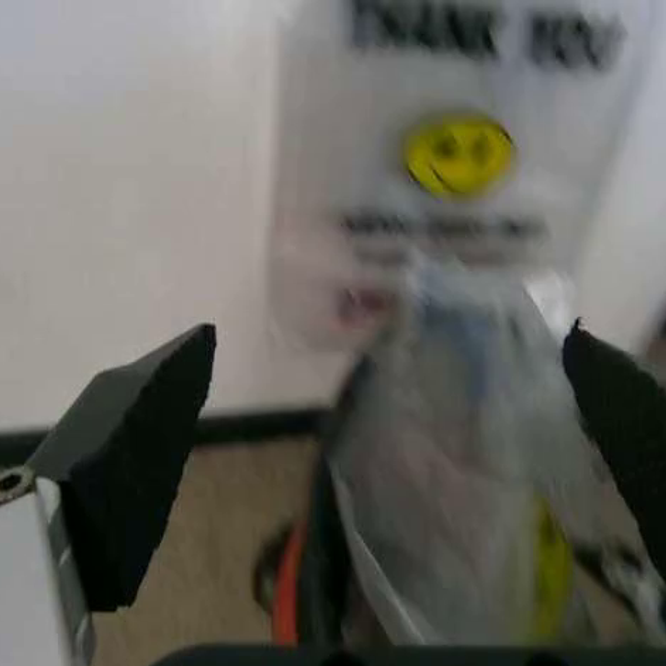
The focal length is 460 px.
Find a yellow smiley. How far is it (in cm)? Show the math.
Position in the image: (457, 154)
Edges: (409, 170), (511, 141)
Size in the image = √((511 − 409)² + (170 − 141)²) = 106 px
Real size ≈ 9.9 cm
Depth = focal length × real size ÷ size in the image = 460 × 9.9 ÷ 106 = 43.0 cm
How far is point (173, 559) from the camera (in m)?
0.544
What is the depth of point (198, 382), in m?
0.118
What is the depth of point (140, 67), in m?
0.356
